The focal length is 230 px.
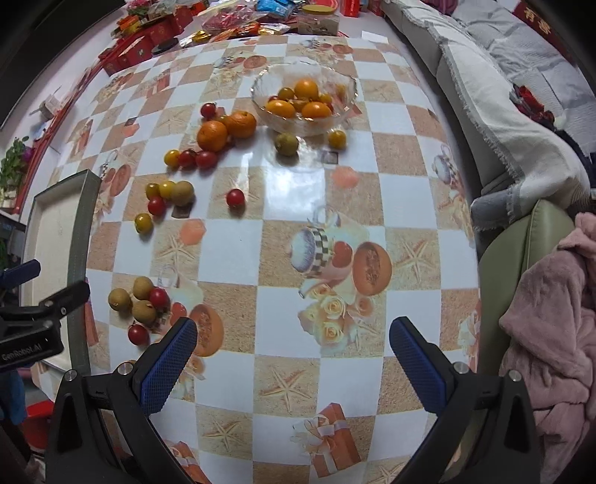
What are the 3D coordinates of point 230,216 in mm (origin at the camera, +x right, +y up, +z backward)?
(-64, 39, -231)

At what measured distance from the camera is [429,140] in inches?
9.52

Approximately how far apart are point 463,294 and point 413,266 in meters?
0.072

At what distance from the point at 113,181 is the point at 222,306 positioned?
0.832ft

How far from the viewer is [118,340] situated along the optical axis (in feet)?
0.660

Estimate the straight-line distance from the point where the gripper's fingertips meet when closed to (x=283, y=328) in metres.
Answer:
0.084

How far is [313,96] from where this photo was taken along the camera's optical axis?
24.1 cm

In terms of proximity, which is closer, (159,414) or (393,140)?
(159,414)

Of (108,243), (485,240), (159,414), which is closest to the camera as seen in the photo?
(159,414)

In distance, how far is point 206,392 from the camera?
0.626 feet

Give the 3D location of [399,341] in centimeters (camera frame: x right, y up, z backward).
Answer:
(5.0, -4.1, -9.3)

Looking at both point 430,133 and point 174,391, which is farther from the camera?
point 430,133

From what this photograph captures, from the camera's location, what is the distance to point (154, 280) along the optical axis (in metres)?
0.217

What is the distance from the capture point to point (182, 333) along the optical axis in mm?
90

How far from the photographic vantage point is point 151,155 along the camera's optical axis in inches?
9.99

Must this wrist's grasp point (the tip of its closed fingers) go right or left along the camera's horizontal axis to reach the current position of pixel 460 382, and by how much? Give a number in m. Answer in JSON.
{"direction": "right", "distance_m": 0.057}

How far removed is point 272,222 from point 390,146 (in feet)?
0.580

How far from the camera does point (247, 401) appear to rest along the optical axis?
0.620 ft

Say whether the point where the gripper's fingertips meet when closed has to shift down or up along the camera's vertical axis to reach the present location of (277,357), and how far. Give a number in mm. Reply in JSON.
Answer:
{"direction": "down", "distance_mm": 61}

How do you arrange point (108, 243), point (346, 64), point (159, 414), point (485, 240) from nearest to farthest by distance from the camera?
point (159, 414), point (108, 243), point (346, 64), point (485, 240)

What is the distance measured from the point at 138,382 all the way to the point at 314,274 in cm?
17.7

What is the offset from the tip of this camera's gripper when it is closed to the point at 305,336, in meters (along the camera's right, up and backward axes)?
(0.011, -0.040, -0.074)

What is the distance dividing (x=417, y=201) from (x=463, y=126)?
3.086 ft

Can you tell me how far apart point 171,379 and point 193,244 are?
0.560 ft

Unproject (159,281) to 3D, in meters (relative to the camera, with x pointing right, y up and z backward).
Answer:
(-0.143, -0.029, -0.217)

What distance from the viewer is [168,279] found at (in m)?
0.217
